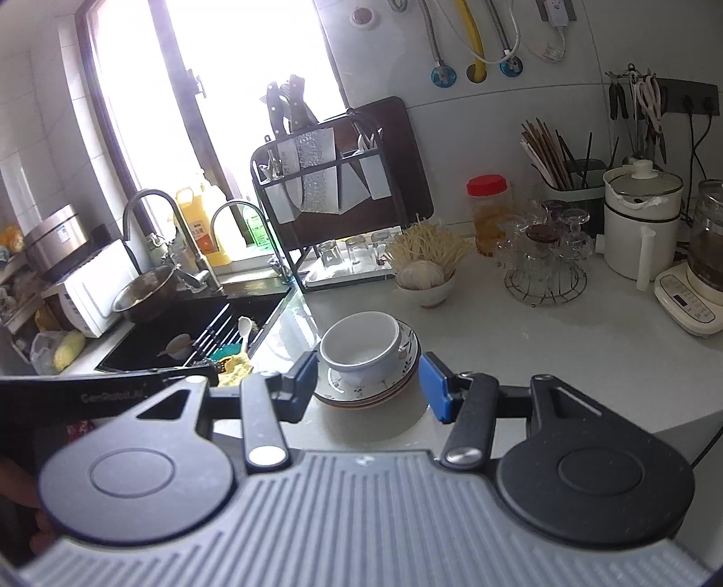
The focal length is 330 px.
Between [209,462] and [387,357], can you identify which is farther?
[387,357]

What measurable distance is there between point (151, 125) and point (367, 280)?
3.560ft

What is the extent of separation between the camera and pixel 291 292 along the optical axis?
84.8 cm

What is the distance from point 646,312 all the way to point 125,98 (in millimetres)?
1786

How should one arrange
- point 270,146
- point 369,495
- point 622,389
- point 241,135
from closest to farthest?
point 369,495
point 622,389
point 270,146
point 241,135

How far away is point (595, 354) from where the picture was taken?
0.395 metres

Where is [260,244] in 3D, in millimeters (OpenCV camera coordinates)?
(-356, -112, 1065)

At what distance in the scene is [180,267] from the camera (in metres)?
0.998

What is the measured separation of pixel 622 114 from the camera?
1.618 feet

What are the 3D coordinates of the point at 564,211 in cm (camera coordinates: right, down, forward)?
(35.8, -12.2, 51.9)

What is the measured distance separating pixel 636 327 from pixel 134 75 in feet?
5.592

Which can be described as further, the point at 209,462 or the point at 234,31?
the point at 234,31

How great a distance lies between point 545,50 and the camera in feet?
1.670

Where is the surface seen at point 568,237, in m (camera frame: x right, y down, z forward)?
(0.359, -0.073, 0.514)

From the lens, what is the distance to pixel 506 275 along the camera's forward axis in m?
0.652

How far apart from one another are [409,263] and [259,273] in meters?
0.619

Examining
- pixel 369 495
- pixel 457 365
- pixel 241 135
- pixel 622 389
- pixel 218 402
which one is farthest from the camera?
pixel 241 135

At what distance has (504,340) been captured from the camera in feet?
1.626

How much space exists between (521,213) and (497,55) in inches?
13.87

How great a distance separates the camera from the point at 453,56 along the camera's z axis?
579 mm

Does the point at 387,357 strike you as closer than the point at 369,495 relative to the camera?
No

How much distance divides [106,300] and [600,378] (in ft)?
4.875

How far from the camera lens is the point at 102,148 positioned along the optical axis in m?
1.053
